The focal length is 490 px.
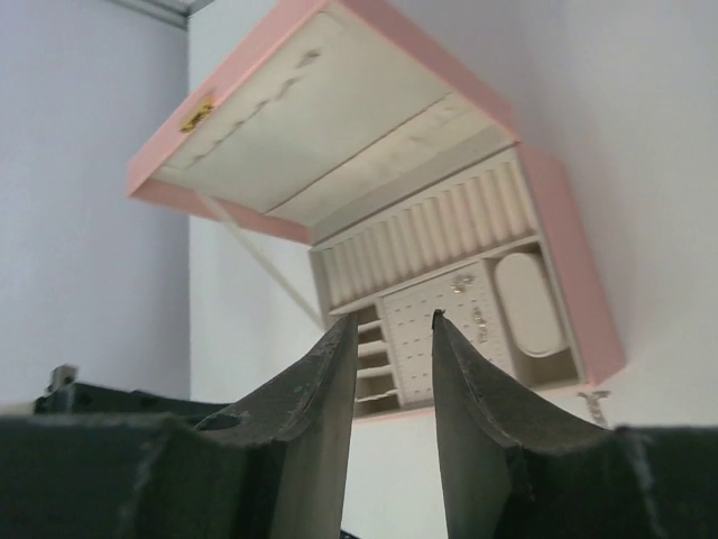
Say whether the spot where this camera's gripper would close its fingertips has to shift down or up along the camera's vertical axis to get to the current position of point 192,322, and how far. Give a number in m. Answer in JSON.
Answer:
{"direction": "down", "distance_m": 0.068}

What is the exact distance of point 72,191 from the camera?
727 mm

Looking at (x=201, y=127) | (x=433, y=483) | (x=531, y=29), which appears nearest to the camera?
(x=201, y=127)

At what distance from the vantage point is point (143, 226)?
79.9cm

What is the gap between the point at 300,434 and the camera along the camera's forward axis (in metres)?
0.07

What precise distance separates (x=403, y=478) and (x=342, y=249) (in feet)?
0.81

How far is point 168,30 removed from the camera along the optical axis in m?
0.81

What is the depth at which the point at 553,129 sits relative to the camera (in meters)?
0.39

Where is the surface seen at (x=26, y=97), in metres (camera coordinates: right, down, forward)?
(-0.445, -0.232, 0.683)

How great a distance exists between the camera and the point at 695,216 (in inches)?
12.49

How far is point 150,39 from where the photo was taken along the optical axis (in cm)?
79.7

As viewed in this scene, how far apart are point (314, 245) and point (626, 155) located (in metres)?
0.28

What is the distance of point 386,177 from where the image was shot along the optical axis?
15.60 inches

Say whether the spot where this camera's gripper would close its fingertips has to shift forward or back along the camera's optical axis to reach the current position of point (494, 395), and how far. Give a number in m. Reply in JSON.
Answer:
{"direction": "back", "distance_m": 0.064}

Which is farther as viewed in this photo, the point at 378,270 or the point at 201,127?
the point at 378,270

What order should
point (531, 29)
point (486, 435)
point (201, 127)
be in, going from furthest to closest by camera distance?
1. point (531, 29)
2. point (201, 127)
3. point (486, 435)

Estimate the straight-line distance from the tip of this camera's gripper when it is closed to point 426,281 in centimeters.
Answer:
24.2

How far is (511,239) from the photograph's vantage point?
0.34 m

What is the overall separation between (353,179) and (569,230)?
0.17m

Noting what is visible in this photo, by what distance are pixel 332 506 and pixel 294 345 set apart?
1.746ft

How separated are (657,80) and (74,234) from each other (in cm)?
74.7

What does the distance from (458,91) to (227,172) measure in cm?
18.2

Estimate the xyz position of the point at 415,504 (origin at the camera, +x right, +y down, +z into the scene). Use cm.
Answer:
(5.9, 24.0, 48.9)

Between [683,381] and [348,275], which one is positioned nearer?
[683,381]

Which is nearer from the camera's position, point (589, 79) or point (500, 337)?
point (500, 337)

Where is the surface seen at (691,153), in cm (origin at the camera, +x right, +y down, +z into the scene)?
(23.3, -8.1, 31.8)

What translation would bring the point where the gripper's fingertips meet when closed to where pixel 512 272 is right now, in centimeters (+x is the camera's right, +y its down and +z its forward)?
(9.4, -1.5, 17.4)
